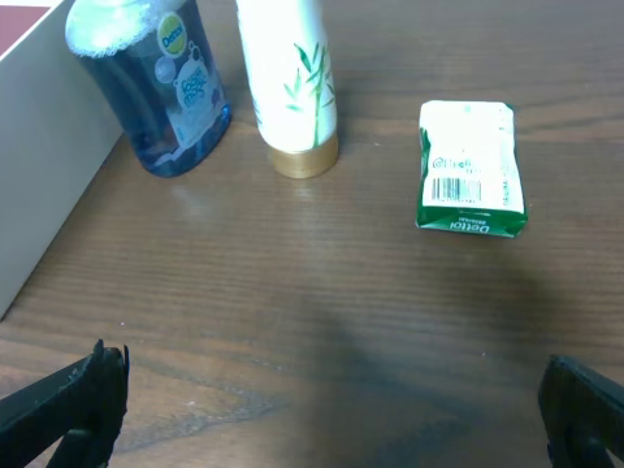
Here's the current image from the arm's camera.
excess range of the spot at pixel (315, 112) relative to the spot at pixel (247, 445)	5.0 centimeters.
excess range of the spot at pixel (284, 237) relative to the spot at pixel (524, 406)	6.7 centimeters.
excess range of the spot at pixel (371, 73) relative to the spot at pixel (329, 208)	7.4 centimeters.
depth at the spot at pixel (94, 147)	30.0 centimeters.
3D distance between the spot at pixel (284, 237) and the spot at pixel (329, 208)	3.3 centimeters.
